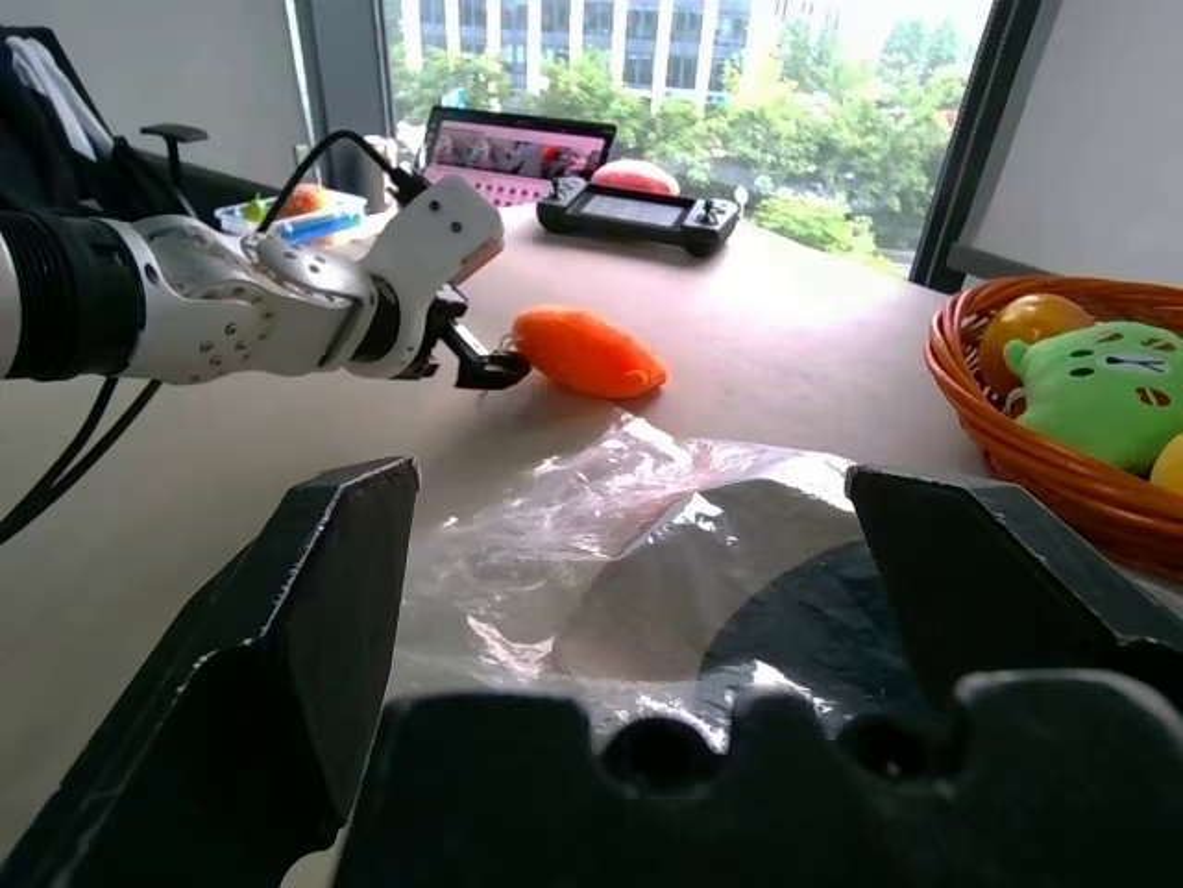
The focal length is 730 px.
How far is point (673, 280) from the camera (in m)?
0.68
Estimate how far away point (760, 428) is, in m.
0.46
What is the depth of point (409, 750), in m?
0.05
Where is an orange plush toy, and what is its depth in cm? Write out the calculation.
Position in the image: (573, 346)
Edges: (524, 314), (645, 393)
Apparent span = √((645 − 524)² + (393 − 314)²) = 145 px
Actual span ≈ 9.3 cm
Depth = focal length × actual span / apparent span = 730 × 9.3 / 145 = 46.8 cm
